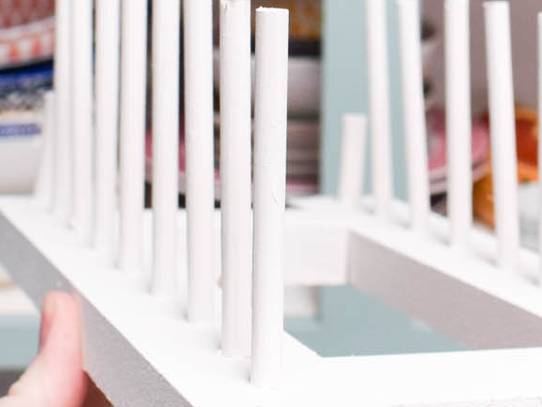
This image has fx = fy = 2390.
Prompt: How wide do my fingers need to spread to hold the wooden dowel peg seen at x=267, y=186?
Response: ~0.3 inches

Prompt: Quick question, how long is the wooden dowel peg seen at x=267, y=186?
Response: ~4.5 inches

